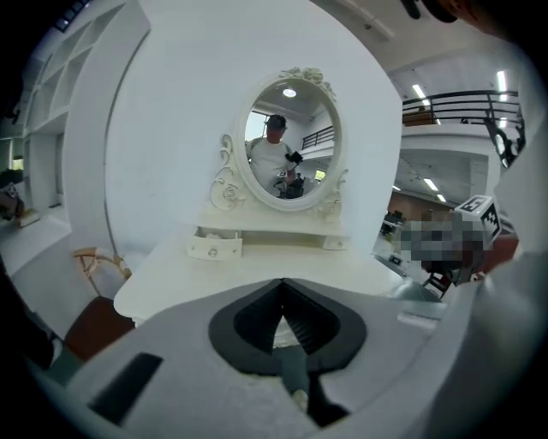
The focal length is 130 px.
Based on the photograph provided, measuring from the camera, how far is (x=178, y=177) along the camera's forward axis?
48.1 cm

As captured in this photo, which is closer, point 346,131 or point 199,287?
point 199,287

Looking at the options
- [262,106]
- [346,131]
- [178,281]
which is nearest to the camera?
[178,281]

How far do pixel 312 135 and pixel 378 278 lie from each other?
2.448ft

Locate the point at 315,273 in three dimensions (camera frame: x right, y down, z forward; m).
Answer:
(0.136, 0.195, 0.428)

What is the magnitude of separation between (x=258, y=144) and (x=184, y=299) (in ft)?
2.002

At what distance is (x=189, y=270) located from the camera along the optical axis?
316 mm

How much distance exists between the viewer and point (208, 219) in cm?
46.3

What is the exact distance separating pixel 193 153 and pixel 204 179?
0.400 feet

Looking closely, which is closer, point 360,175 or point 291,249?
point 291,249

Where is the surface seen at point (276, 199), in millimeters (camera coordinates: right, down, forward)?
(-4, -88, 575)

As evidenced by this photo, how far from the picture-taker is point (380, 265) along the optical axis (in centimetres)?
53.8

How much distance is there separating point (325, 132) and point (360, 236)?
2.472 ft

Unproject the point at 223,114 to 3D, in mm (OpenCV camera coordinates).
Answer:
(-225, -436, 430)

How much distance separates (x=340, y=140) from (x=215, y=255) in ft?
2.522

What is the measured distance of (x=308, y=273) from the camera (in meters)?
0.428

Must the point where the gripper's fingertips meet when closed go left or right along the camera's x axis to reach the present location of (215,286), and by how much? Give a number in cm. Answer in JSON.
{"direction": "left", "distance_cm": 16.8}

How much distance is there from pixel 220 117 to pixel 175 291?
628 millimetres

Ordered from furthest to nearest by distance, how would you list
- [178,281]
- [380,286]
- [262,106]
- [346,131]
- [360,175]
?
[360,175] > [346,131] > [262,106] > [380,286] > [178,281]

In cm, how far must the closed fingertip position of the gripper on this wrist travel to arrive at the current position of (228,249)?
33.0

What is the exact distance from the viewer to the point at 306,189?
0.656m

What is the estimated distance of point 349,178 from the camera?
66.6 centimetres

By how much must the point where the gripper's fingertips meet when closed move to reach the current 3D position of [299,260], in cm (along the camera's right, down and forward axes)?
(8.0, 11.1, 38.5)

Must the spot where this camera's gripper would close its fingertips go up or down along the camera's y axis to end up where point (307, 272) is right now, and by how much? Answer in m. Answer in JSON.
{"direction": "down", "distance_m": 0.136}

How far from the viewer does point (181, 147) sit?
44.2 cm

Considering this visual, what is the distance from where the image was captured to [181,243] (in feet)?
1.360

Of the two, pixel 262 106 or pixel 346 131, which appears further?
pixel 346 131
